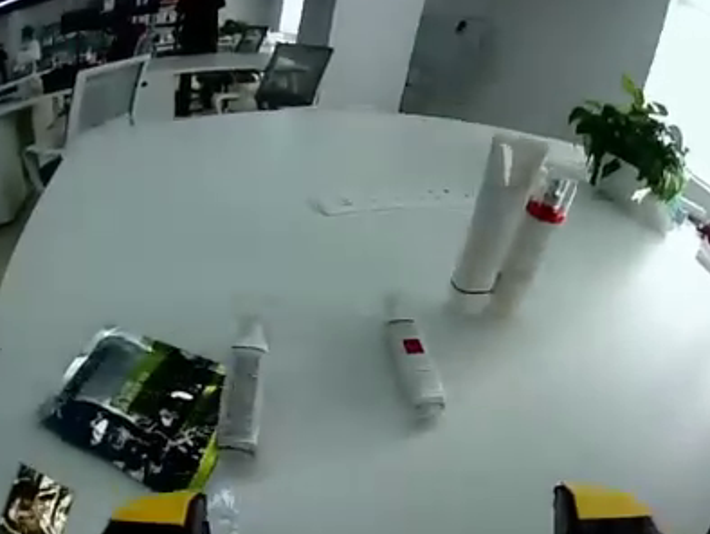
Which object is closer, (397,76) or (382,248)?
(382,248)

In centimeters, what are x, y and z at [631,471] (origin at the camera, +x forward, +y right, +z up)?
(23.4, 24.6, -17.3)

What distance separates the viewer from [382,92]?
9.364 ft

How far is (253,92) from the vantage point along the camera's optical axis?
2133mm

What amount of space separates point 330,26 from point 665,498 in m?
2.950

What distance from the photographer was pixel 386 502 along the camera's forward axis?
8.33 inches

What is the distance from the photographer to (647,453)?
0.249m

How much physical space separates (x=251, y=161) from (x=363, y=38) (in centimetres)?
242.4

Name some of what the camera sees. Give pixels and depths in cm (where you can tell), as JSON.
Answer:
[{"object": "tall white tube", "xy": [489, 217], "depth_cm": 30.9}, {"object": "red collar", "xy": [545, 213], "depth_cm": 31.8}, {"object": "round white table", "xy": [339, 248], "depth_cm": 44.6}, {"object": "red label", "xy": [413, 347], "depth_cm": 29.1}, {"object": "small clear packet", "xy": [222, 522]}, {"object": "gold packet", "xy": [35, 511]}]

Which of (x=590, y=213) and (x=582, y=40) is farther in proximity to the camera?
(x=582, y=40)

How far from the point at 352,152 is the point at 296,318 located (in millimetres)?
489

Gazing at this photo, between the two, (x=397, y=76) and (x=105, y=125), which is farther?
(x=397, y=76)

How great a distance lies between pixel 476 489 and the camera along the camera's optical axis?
0.731ft

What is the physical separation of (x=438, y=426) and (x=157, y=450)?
208mm

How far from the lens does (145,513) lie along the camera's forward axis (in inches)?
3.10

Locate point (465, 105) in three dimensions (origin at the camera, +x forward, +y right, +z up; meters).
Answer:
(3.111, 0.958, 1.478)

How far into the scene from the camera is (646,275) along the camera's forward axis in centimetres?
55.7

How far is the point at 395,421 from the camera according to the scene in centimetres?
26.5
